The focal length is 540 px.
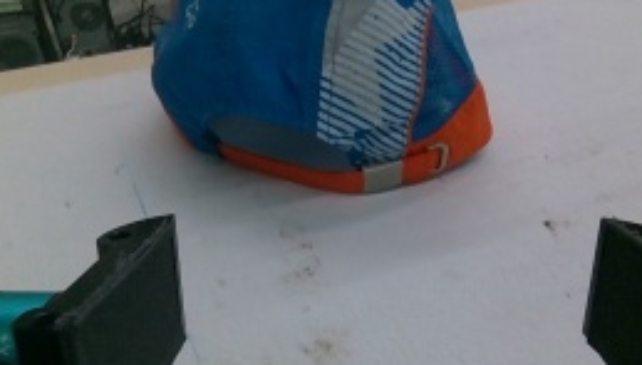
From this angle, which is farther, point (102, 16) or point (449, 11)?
point (102, 16)

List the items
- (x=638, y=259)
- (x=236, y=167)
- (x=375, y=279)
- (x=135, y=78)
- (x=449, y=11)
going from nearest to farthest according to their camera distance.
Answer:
(x=638, y=259)
(x=375, y=279)
(x=449, y=11)
(x=236, y=167)
(x=135, y=78)

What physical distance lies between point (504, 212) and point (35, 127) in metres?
0.268

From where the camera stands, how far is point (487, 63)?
391 millimetres

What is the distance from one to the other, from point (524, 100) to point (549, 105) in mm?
16

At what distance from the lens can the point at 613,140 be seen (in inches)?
12.26

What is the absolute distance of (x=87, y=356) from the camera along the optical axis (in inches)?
2.62

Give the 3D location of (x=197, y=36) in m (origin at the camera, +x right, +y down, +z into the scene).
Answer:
(-0.055, -0.065, 0.246)

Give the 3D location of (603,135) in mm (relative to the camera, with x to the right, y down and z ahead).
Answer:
(167, -28, 316)

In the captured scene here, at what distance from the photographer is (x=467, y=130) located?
0.891 ft

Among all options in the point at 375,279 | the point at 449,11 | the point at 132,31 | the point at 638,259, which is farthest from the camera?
the point at 132,31

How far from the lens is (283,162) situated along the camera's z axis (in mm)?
268

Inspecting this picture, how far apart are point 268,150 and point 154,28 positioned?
1.874m

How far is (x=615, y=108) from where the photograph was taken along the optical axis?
1.124 ft

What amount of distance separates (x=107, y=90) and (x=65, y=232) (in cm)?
13.9

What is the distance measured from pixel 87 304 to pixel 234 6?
7.61 inches

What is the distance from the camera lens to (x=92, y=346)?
0.223ft

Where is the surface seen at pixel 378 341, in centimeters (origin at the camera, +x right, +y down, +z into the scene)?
(2.2, 6.0, 20.0)

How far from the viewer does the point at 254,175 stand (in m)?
0.283

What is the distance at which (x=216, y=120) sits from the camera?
260mm

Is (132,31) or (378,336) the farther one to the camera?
(132,31)

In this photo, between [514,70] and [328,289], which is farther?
[514,70]

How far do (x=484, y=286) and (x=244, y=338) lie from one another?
0.101 m
